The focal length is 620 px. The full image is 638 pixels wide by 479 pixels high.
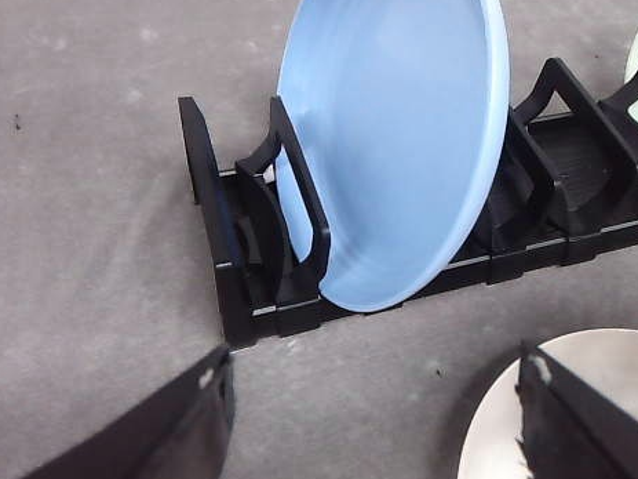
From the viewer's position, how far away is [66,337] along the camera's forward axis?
1.157ft

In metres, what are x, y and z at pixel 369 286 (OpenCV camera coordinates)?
(0.026, 0.024, 0.318)

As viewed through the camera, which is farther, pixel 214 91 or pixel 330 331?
pixel 214 91

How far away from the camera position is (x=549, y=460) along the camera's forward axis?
4.05 inches

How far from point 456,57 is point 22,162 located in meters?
0.295

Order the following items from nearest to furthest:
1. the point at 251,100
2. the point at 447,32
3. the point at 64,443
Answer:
the point at 447,32 → the point at 64,443 → the point at 251,100

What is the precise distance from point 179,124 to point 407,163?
202 mm

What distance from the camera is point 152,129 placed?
0.451 meters

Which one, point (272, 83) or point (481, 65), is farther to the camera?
point (272, 83)

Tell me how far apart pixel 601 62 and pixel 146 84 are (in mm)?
378

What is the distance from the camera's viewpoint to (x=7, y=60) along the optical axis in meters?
0.489

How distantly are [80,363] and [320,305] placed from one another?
0.127 m

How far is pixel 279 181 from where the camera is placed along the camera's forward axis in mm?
394

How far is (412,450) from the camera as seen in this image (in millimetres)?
320

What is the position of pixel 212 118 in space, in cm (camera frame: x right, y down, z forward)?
(-7.7, -8.8, 46.1)

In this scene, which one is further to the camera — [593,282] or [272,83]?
[272,83]

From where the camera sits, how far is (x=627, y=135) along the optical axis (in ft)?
1.392

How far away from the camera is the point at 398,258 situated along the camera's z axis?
0.312 metres

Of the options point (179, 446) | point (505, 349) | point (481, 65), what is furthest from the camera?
point (505, 349)

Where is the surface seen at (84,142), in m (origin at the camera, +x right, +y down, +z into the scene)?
(-0.158, -0.066, 0.441)

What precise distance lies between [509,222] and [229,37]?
0.939 ft

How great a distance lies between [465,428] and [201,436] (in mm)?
251

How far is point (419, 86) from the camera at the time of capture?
0.311 meters
